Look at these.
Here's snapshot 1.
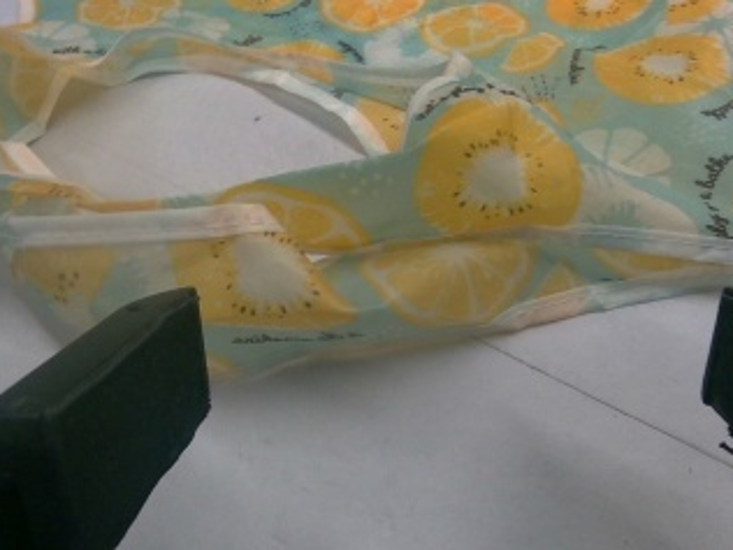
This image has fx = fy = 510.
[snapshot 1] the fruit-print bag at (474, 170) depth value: 12.6 cm
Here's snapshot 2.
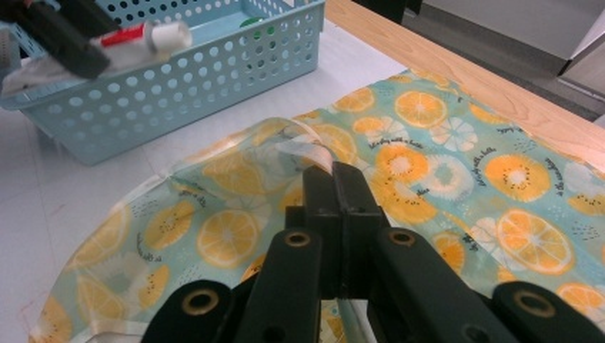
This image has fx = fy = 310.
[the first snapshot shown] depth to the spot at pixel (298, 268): 11.7 cm
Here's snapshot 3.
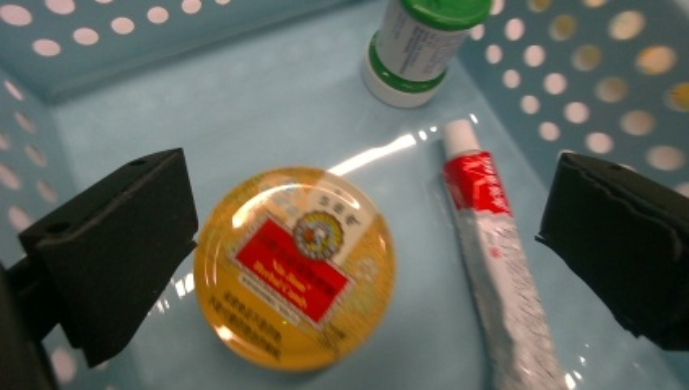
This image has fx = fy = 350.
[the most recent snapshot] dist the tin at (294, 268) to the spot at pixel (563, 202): 8.2 cm
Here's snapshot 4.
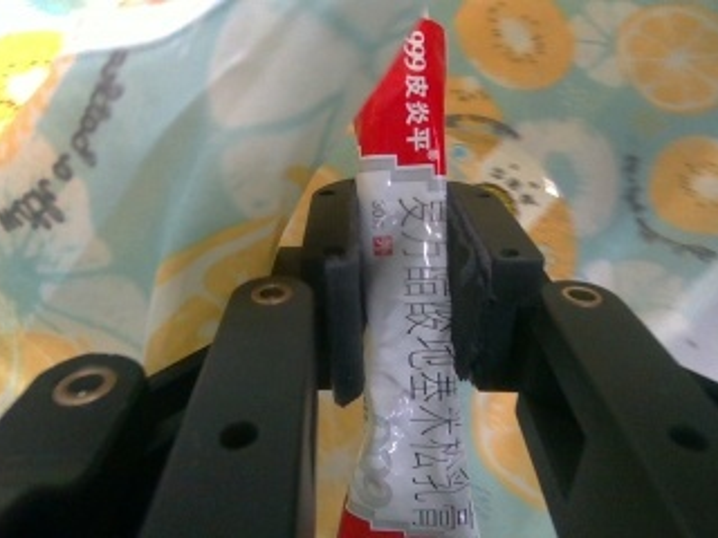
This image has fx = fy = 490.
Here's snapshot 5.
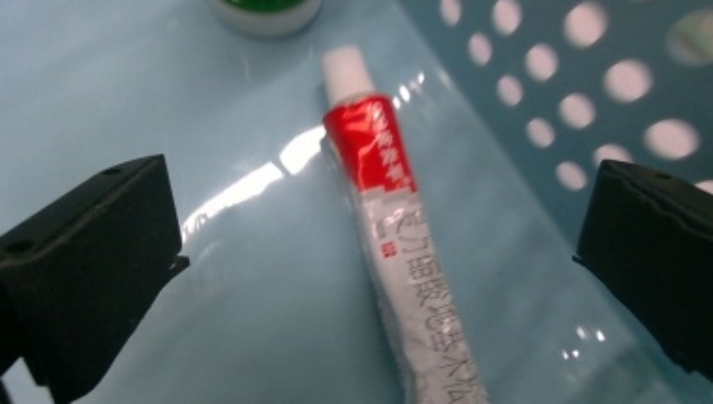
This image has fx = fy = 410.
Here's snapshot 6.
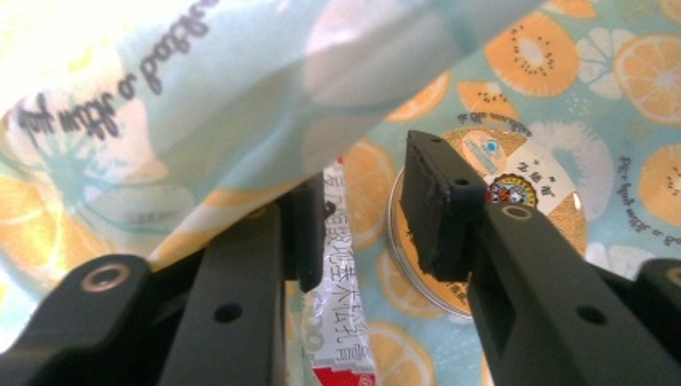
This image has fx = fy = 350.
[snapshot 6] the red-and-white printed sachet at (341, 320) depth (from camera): 11.9 cm
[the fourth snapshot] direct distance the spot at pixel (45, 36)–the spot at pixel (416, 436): 18.4 cm
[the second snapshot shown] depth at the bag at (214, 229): 24.2 cm
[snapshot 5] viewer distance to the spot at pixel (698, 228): 6.1 cm
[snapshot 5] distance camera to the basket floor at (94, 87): 12.9 cm
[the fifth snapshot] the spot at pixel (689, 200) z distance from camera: 6.6 cm
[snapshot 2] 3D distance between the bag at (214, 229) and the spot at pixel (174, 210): 3.3 cm
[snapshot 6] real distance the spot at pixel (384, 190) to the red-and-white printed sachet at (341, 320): 5.7 cm
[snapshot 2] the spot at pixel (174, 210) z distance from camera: 23.6 cm
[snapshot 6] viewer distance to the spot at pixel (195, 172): 7.7 cm
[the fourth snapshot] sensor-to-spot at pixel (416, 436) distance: 9.2 cm
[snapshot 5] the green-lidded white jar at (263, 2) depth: 12.1 cm
